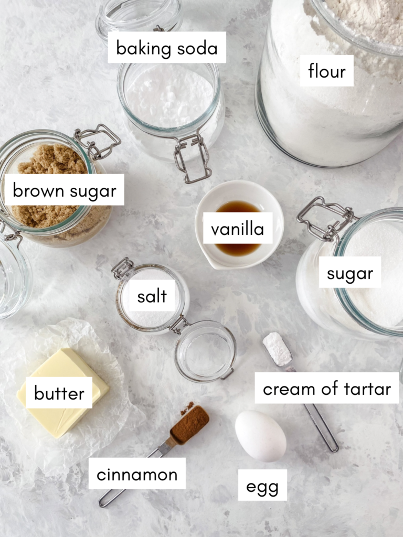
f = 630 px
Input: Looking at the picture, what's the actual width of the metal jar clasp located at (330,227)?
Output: 3.2 cm.
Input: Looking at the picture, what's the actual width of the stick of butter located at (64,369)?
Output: 7.1 cm.
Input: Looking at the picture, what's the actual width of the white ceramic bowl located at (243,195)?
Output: 8.2 cm.
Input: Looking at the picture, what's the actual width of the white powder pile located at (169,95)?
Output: 7.8 cm.
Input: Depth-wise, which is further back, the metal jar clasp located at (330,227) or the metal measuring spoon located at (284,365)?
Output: The metal measuring spoon.
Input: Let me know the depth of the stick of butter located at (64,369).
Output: 58.5 cm.
